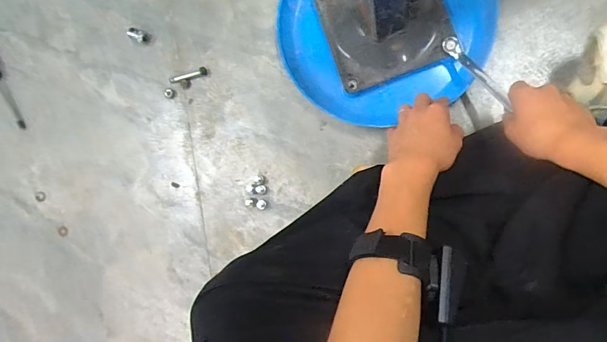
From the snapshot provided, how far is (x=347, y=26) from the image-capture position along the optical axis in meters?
0.529

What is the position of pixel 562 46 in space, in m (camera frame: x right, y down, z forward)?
(0.347, -0.167, 0.475)

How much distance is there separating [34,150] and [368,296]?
64.3cm

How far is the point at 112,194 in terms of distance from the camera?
630 millimetres

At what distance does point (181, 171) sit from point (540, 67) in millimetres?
540

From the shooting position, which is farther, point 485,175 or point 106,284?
point 106,284

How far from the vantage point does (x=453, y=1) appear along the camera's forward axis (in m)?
0.516

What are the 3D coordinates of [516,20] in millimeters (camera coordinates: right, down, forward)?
(290, -204, 492)

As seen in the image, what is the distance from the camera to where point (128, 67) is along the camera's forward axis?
64.6 cm

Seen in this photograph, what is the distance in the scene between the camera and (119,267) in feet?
2.027

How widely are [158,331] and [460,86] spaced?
580 millimetres

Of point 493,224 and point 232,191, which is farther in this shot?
point 232,191

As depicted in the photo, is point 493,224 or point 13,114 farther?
point 13,114

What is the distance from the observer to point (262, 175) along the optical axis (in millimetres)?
569

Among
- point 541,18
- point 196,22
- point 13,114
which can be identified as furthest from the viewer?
point 13,114

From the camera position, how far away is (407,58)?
0.502 m

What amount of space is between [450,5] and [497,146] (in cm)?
21.7

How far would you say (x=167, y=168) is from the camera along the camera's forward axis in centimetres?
61.3

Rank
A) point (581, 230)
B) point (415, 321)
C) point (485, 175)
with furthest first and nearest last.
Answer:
point (485, 175), point (581, 230), point (415, 321)

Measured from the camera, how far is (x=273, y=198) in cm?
56.3

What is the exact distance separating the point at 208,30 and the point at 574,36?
52.4cm

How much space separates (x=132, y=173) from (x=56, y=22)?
28.8 cm

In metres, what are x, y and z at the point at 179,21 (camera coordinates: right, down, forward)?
(-0.188, -0.230, 0.628)
